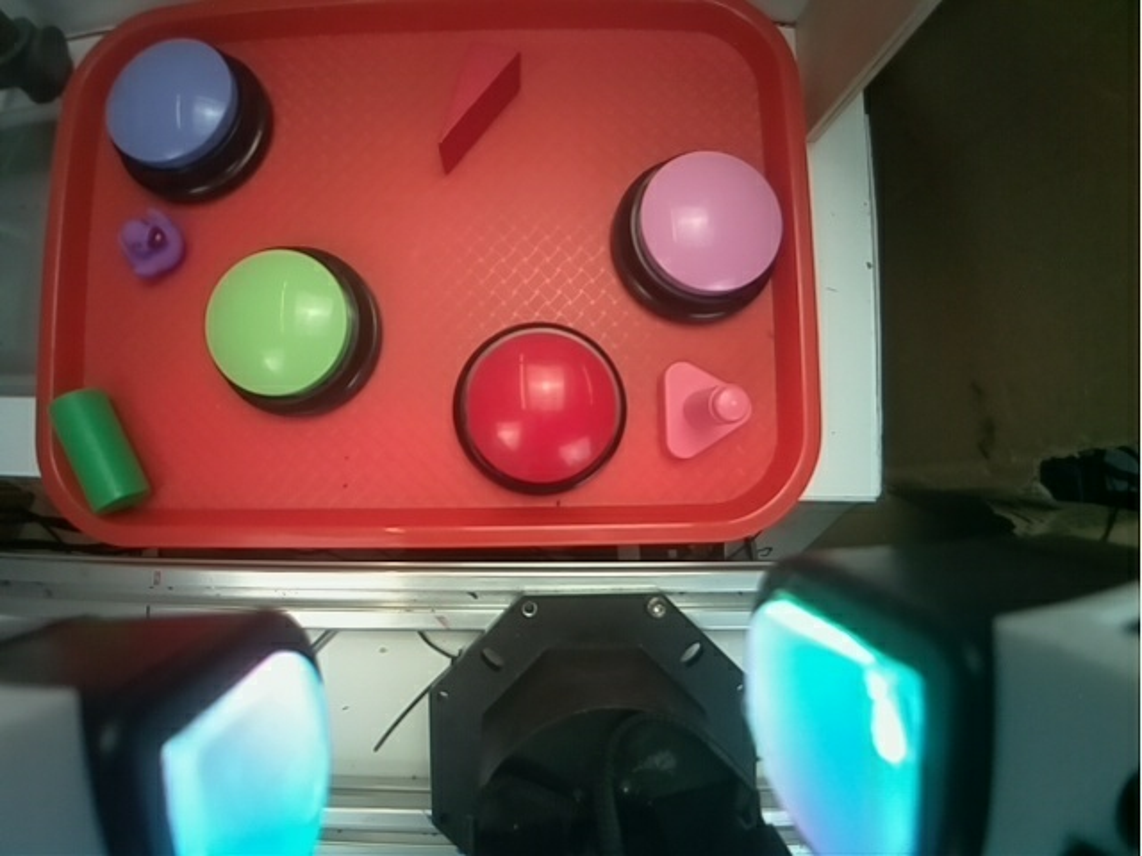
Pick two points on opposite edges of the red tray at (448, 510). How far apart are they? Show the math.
Physical size ≈ 40.2 cm
Edges: (45, 275), (812, 275)
Apparent size = 812 - 45 = 767 px
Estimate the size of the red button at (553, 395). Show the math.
Physical size ≈ 8.0 cm
Edges: (480, 469), (599, 350)
Apparent size = sqrt((599 - 480)^2 + (469 - 350)^2) = 168 px
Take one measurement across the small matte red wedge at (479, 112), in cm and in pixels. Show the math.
Physical size ≈ 5.2 cm
Edges: (466, 154), (499, 50)
Apparent size = sqrt((499 - 466)^2 + (154 - 50)^2) = 109 px
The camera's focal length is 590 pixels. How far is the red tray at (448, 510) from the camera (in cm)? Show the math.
Distance = focal length * physical size / apparent size = 590 * 40.2 / 767 = 30.9 cm
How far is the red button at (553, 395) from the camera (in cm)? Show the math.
Distance = focal length * physical size / apparent size = 590 * 8.0 / 168 = 28.1 cm
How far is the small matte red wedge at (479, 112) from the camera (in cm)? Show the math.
Distance = focal length * physical size / apparent size = 590 * 5.2 / 109 = 28.1 cm
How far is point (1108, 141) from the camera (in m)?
0.21
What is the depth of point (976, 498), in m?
0.32
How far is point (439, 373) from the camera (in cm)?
30.2
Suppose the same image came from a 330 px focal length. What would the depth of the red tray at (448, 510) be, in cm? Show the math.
Distance = focal length * physical size / apparent size = 330 * 40.2 / 767 = 17.3 cm
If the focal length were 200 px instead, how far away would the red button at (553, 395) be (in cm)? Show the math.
Distance = focal length * physical size / apparent size = 200 * 8.0 / 168 = 9.5 cm
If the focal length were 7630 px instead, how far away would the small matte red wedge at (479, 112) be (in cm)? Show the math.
Distance = focal length * physical size / apparent size = 7630 * 5.2 / 109 = 364.0 cm
